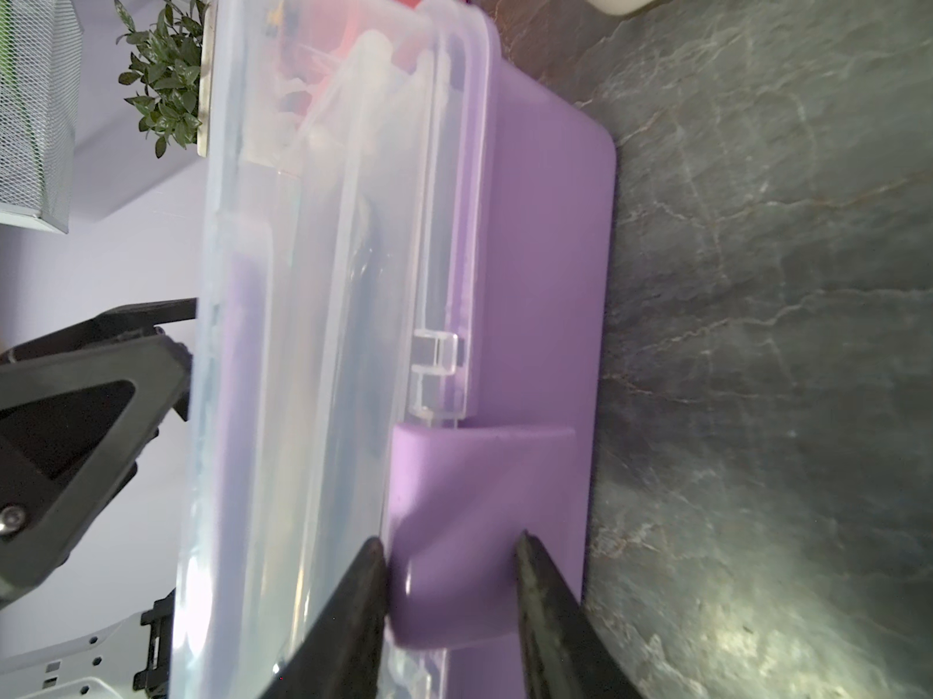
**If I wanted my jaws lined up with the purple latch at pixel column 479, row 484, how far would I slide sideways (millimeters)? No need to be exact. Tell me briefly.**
7 millimetres to the right, roughly.

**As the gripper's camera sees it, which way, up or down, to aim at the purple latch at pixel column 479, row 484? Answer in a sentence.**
It has to go up to point at the purple latch at pixel column 479, row 484.

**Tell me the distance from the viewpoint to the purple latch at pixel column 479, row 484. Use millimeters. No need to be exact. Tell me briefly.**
Estimated at 88 millimetres.

